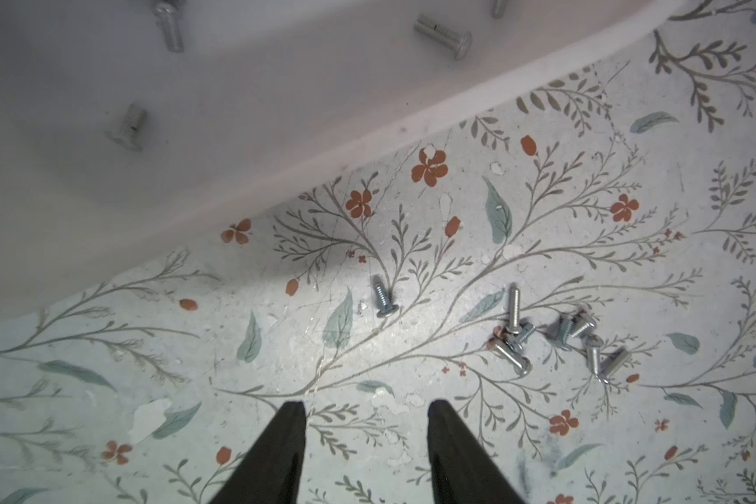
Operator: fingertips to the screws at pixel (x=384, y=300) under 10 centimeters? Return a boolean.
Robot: True
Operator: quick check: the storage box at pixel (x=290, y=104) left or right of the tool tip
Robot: Left.
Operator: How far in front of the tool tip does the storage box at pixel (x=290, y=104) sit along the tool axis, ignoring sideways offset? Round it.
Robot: 3 inches.
